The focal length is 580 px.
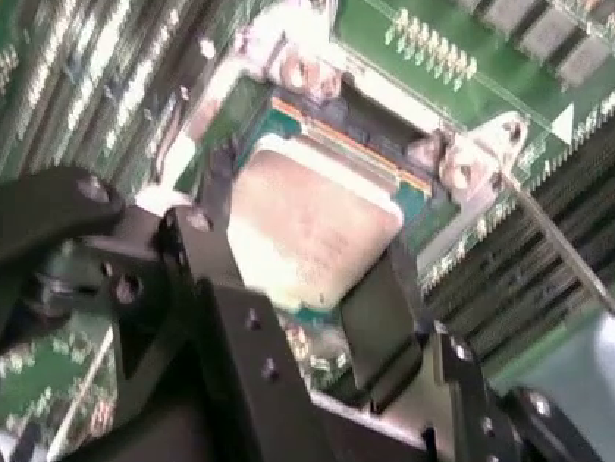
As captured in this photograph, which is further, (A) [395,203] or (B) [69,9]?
(A) [395,203]

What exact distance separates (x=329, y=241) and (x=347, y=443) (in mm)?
70

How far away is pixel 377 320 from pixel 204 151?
59 millimetres

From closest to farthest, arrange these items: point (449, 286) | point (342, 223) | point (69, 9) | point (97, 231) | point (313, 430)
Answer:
point (313, 430) < point (97, 231) < point (69, 9) < point (342, 223) < point (449, 286)

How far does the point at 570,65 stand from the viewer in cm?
12.8

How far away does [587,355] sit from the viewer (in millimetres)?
173

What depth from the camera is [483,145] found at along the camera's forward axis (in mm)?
143

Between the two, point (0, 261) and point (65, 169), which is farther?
point (65, 169)

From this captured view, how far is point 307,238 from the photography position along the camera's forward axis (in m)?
0.147

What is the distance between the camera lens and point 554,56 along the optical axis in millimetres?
128

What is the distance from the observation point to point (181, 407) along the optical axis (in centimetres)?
7.4

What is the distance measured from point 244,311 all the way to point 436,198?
0.078 metres

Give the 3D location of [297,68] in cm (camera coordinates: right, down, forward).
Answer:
(-0.2, -3.6, 12.9)

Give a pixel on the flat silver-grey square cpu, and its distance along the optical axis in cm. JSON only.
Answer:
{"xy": [306, 210], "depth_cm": 14.3}

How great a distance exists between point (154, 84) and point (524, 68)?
0.274ft

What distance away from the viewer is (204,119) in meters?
0.139

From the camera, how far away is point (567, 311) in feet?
0.565

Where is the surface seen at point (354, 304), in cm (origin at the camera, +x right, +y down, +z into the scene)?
(1.2, 1.9, 15.1)
